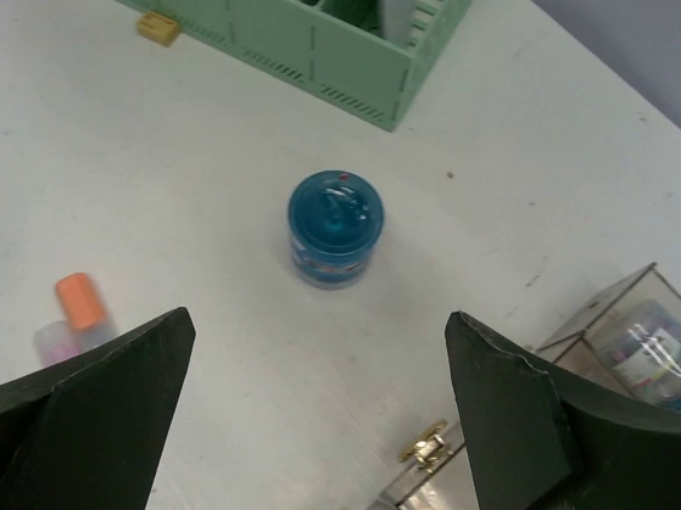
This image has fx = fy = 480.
* **the surface at column 11, row 346 camera range:** 333 mm
* **the blue jar at column 336, row 228 camera range:** 311 mm
* **the surface at column 316, row 418 camera range:** 330 mm
* **the surface at column 648, row 354 camera range:** 305 mm
* **the surface at column 417, row 366 camera range:** 349 mm
* **the surface at column 118, row 195 camera range:** 384 mm
